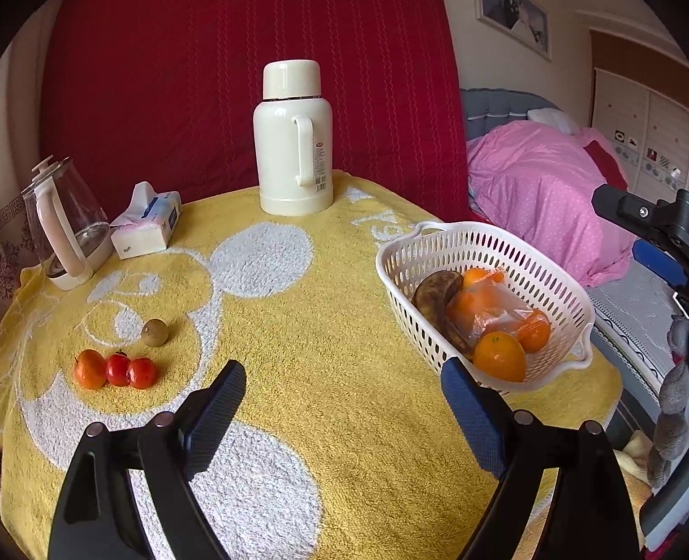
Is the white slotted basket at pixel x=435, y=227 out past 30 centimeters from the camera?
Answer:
No
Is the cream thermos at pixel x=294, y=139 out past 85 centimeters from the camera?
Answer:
No
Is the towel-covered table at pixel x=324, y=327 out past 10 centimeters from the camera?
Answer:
Yes
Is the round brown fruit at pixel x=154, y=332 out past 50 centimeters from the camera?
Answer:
No
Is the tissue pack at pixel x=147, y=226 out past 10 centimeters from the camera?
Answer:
Yes
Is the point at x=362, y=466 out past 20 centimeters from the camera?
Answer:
No
